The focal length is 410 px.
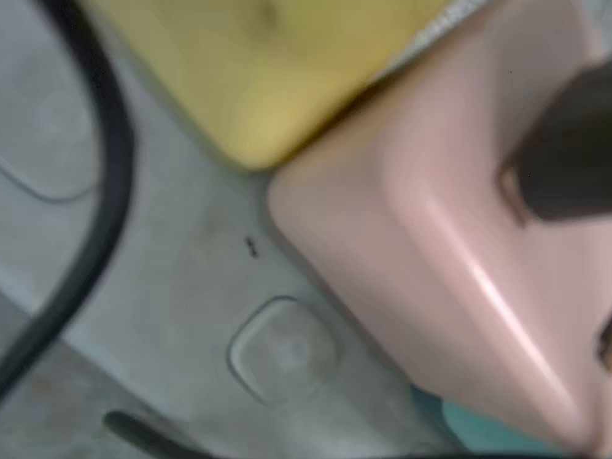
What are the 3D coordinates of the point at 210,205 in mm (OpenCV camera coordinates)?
(-14, -3, 68)

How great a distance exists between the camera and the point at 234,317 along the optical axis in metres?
0.068

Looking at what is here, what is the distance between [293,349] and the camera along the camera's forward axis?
0.070 m

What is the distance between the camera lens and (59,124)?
0.064 metres

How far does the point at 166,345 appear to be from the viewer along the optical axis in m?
0.066

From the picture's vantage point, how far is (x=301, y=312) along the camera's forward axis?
70mm

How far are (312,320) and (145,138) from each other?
0.035 meters

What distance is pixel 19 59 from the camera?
6.4 centimetres

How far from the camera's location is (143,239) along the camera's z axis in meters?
0.066

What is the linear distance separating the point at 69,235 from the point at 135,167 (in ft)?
0.039

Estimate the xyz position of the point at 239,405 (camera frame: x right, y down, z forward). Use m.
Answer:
(-0.010, 0.027, 0.068)

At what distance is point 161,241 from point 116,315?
0.038 feet

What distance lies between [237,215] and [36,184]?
24 mm

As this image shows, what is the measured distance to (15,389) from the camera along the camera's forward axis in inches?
3.38

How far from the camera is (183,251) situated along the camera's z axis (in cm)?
6.7

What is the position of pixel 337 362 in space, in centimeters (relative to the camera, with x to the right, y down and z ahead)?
(0.6, 2.2, 7.2)
